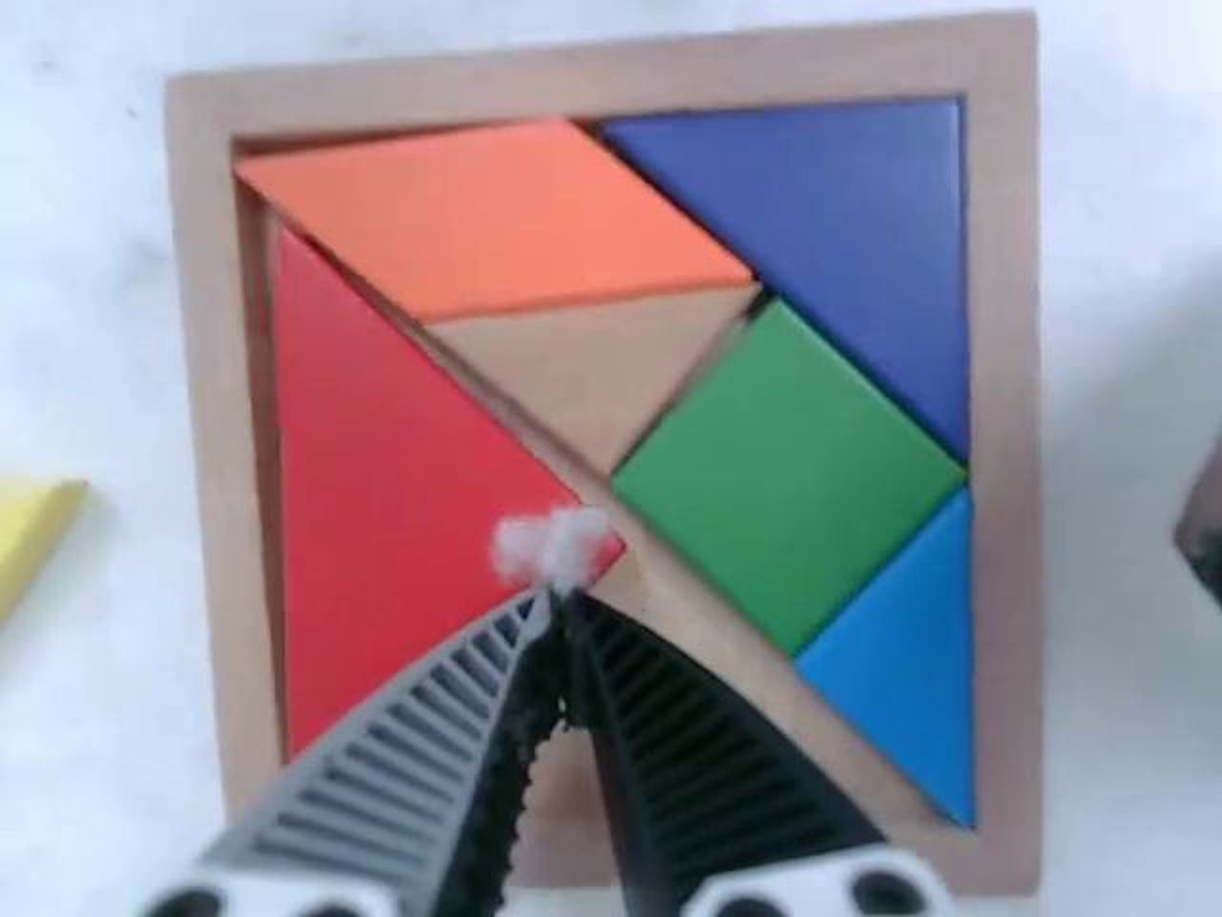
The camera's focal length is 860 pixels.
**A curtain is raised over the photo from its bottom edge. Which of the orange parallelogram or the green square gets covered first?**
the green square

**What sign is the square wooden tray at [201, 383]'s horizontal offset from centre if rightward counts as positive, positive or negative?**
negative

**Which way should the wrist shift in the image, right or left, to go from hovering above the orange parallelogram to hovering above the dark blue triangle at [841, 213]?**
right

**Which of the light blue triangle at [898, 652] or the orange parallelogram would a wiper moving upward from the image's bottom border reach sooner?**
the light blue triangle

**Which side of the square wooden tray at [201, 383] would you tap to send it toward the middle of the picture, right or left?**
left

